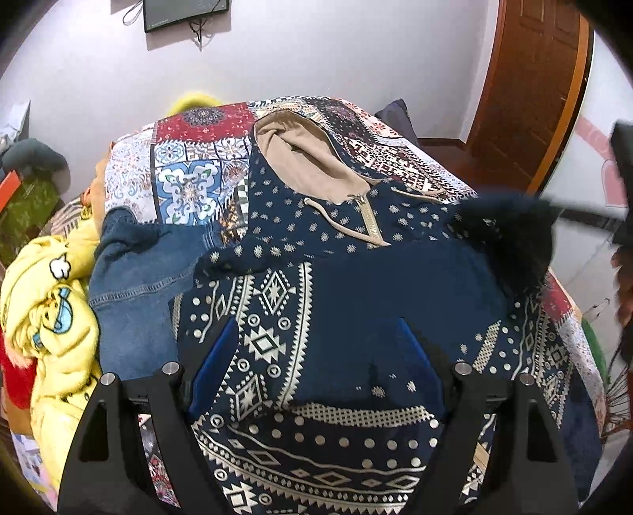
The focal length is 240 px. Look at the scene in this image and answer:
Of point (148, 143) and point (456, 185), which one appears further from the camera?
point (456, 185)

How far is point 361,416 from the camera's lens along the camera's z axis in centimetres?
15.9

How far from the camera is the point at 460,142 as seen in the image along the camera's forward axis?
5.687ft

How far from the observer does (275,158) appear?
35.7 centimetres

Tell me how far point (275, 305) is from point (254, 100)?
117.4cm

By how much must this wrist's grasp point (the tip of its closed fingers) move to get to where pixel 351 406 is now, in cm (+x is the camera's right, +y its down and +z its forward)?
(2.8, 8.6, 3.6)

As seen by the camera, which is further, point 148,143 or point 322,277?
point 148,143

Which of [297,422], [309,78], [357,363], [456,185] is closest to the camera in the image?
[297,422]

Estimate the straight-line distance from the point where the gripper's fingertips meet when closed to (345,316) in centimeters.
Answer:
9.4

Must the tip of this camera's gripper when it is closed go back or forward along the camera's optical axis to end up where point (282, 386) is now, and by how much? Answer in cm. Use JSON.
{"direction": "forward", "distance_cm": 4.8}

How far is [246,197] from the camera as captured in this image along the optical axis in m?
0.354

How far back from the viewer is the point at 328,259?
0.252 metres

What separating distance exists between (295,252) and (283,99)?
503mm

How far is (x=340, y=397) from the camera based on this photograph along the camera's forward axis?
0.172 meters

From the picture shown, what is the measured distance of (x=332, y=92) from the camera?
112.6 cm

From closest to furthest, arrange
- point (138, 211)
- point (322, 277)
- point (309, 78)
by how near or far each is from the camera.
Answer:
point (322, 277), point (138, 211), point (309, 78)

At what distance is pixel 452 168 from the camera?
1529 mm

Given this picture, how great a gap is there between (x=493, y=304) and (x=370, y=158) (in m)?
0.359

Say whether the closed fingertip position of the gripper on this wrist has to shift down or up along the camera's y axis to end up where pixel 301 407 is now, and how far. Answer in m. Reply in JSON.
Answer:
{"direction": "down", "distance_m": 0.088}

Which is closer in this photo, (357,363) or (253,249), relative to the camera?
(357,363)

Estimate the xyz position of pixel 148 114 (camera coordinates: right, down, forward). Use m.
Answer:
(-0.814, -0.680, 0.805)

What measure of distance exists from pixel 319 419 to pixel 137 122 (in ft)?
4.388

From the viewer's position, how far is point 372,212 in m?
0.280

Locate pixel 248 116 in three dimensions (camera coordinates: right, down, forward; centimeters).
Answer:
(-16.0, -32.4, 48.2)

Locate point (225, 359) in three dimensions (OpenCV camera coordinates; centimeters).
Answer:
(-3.8, 4.3, 9.0)

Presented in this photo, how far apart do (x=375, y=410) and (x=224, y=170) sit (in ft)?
1.399

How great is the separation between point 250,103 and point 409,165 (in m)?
0.427
